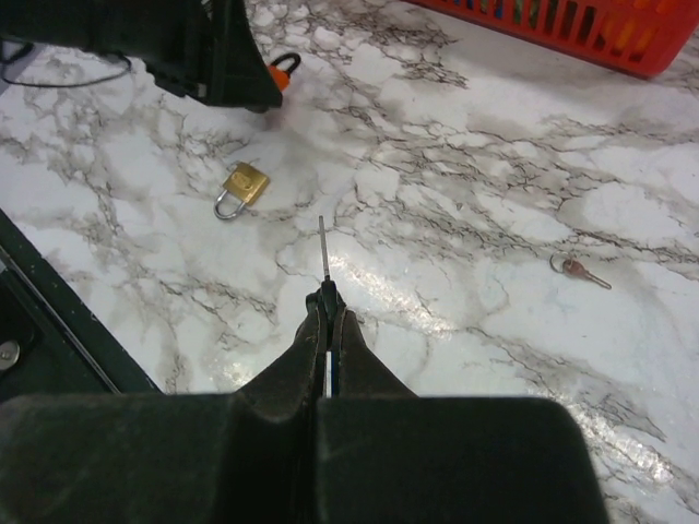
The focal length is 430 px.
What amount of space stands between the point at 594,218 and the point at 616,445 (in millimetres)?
158

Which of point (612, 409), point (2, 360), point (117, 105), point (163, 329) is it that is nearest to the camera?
point (612, 409)

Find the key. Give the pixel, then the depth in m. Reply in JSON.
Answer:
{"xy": [578, 270], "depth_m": 0.309}

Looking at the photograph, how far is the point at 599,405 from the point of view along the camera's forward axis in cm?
27.8

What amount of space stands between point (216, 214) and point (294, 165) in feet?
0.287

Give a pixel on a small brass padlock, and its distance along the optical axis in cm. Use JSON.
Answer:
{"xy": [243, 186], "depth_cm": 40.0}

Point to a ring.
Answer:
[553,264]

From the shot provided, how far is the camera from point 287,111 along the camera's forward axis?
1.413 ft

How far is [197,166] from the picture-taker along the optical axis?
0.439 metres

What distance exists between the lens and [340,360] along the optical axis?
0.322ft

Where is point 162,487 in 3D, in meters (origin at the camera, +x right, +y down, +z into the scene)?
(-0.013, 0.016, 0.030)

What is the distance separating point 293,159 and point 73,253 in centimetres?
25.5

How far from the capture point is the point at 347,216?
37.4 cm

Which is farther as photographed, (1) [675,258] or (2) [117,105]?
(2) [117,105]

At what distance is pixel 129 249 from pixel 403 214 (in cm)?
27.6

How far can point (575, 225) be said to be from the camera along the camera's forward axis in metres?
0.320

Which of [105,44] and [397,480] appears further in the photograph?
[105,44]

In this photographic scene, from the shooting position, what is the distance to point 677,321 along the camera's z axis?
0.282 meters

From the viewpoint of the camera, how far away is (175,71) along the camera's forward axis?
12.55 inches

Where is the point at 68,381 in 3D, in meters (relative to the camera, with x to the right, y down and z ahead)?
(-0.264, 0.109, 0.395)
